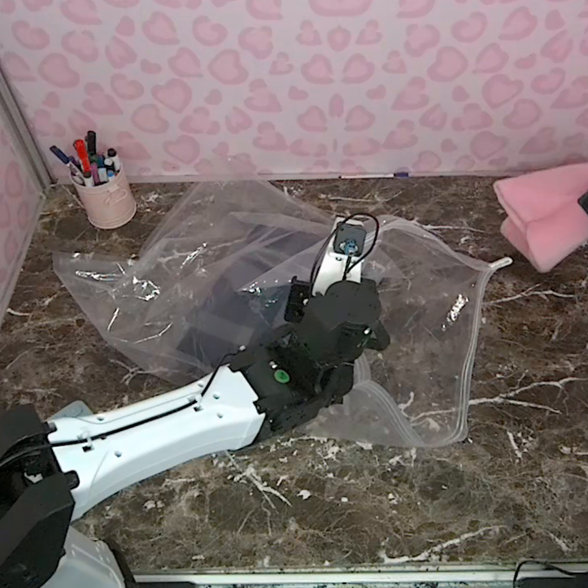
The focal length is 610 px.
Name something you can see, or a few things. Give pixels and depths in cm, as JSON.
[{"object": "pink pen holder cup", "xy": [113, 202], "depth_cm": 110.4}]
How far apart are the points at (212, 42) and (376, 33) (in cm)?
28.1
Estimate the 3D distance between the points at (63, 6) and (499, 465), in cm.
97.6
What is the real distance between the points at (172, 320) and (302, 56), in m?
0.500
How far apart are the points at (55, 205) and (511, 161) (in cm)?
91.9
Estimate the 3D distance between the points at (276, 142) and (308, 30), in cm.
25.2
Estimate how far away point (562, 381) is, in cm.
95.4
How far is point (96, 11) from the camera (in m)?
1.000
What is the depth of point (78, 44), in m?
1.044
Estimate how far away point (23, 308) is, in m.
1.047
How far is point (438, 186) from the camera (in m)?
1.224
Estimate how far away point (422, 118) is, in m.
1.173
